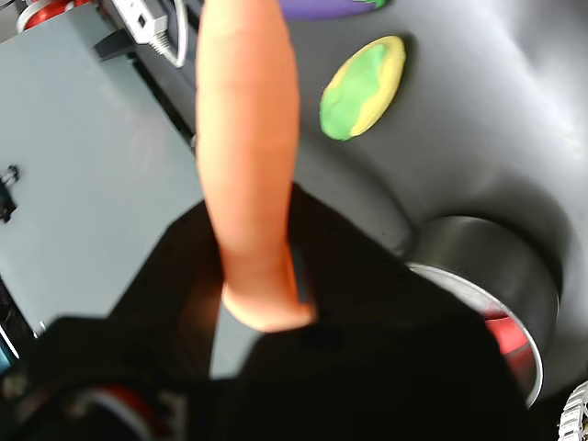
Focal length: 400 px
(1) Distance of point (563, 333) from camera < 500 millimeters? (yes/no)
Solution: yes
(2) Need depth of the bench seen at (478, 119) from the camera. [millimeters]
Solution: about 285 millimeters
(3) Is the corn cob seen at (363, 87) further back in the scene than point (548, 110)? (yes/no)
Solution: yes
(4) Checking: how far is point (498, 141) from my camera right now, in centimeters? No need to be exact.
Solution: about 28 centimeters
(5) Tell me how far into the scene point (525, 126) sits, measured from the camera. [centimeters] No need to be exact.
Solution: about 25 centimeters
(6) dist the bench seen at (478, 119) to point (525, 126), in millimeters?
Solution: about 44 millimeters
